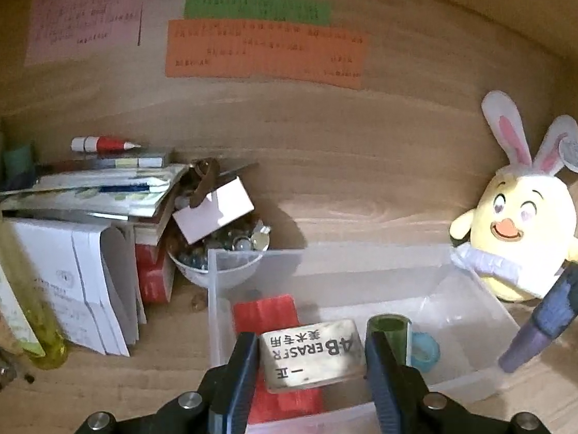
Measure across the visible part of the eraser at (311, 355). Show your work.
Actual size ≈ 2.4 cm
Endpoints: (307, 325), (317, 386)
Size in the image = √((317 - 307)² + (386 - 325)²) = 62 px
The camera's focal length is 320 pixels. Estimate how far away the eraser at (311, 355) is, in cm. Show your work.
Depth = focal length × actual size / size in the image = 320 × 2.4 / 62 = 12.4 cm
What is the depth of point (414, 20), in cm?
26.4
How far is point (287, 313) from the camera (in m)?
0.271
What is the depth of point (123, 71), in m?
0.237
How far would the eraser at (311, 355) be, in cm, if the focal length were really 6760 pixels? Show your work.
Depth = focal length × actual size / size in the image = 6760 × 2.4 / 62 = 261.7 cm
